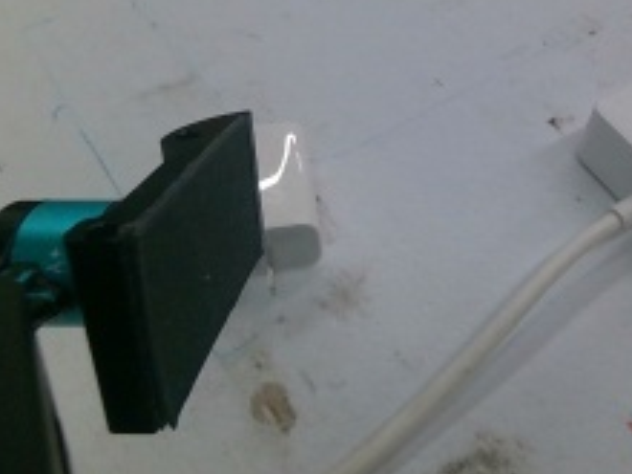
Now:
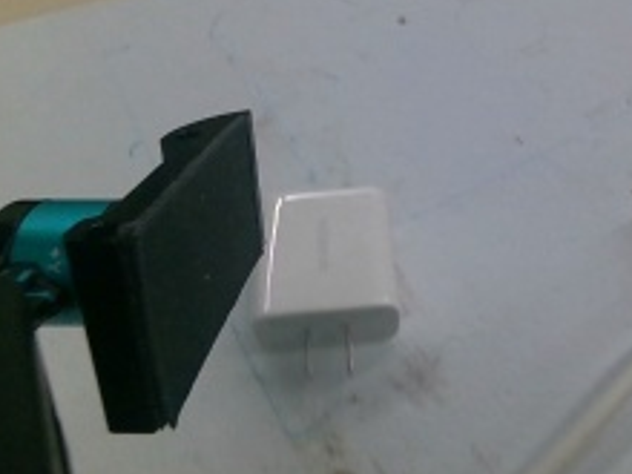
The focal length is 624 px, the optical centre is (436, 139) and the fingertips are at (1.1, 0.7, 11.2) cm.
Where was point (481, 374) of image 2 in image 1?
[403, 289]
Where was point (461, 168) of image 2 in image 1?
[382, 110]
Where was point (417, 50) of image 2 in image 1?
[339, 8]
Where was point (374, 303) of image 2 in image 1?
[292, 223]
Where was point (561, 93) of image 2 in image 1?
[479, 39]
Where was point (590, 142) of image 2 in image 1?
[507, 80]
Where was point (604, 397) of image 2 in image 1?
[518, 296]
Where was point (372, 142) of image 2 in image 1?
[295, 92]
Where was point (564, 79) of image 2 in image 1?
[482, 26]
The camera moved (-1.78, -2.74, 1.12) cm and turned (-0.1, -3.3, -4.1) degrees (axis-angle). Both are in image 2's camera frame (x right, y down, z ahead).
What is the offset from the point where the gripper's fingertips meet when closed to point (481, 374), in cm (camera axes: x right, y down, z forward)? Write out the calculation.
In image 1: (403, 289)
Lens distortion: small
With the camera's turn undone = (403, 289) rotated by (0.1, 3.3, 4.1) degrees = (428, 286)
Disparity in y = 286 - 374 = -88 px
Pixels from centre = 286 - 139 = 147 px
Depth = (focal length * move down - pixels from centre * move ahead) / disparity = (624 * (-2.74) - 147 * 1.12) / (-88) = (-1709.76 - 164.64) / (-88) = -1874.4 / (-88) = 21.3 cm
Right of the camera = (x - centre x) * depth / focal length = (481 - 436) * 21.3 / 624 = 1.5 cm
Down from the camera = (y - centre y) * depth / focal length = (374 - 139) * 21.3 / 624 = 8.0 cm
Offset = (right, down, depth) - fingertips = (1.5, 8.0, 21.3) - (1.1, 0.7, 11.2) = (0.4, 7.3, 10.1) cm
Between the fingers? no
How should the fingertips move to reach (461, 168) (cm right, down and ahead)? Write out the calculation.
In image 1: (382, 110)
Lens distortion: small
With the camera's turn undone = (382, 110) rotated by (0.1, 3.3, 4.1) degrees = (420, 107)
Disparity in y = 107 - 168 = -61 px
Pixels from centre = 107 - 139 = -32 px
Depth = (focal length * move down - pixels from centre * move ahead) / disparity = (624 * (-2.74) - (-32) * 1.12) / (-61) = (-1709.76 - (-35.84)) / (-61) = -1673.92 / (-61) = 27.4 cm
Right of the camera = (x - centre x) * depth / focal length = (461 - 436) * 27.4 / 624 = 1.1 cm
Down from the camera = (y - centre y) * depth / focal length = (168 - 139) * 27.4 / 624 = 1.3 cm
Offset = (right, down, depth) - fingertips = (1.1, 1.3, 27.4) - (1.1, 0.7, 11.2) = (0.0, 0.6, 16.2) cm
Between the fingers? no
